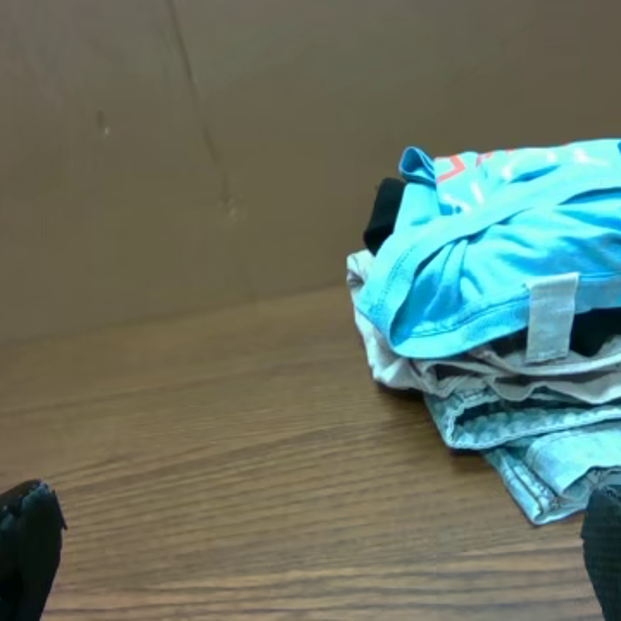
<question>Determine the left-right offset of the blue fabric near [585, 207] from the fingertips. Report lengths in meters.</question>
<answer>right by 0.144</answer>
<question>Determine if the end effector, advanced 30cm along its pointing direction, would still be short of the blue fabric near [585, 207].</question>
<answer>Nope</answer>
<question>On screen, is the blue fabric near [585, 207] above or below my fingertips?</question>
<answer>Above</answer>
